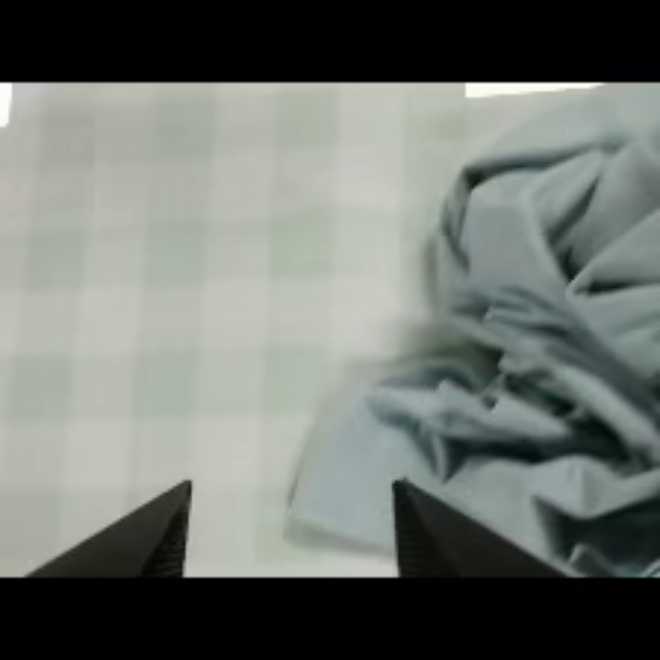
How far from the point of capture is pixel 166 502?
0.175 meters

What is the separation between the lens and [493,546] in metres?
0.147

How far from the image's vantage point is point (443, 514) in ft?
0.548

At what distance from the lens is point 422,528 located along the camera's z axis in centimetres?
16.6

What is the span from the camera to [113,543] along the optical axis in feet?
0.482

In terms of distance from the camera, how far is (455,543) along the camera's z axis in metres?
0.149

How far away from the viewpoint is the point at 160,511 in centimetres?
16.8
